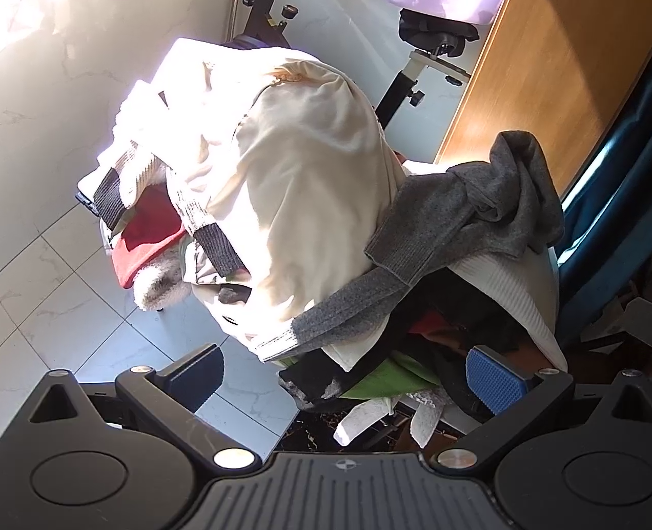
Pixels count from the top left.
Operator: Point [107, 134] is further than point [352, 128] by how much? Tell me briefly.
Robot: 757 millimetres, approximately.
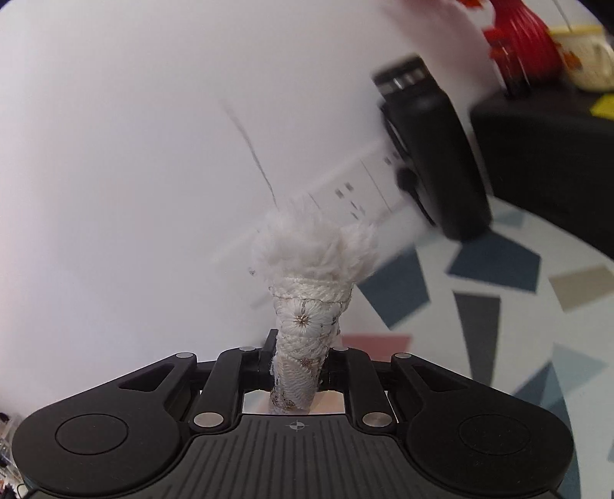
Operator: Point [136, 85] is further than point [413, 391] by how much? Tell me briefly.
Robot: 219 millimetres, approximately.
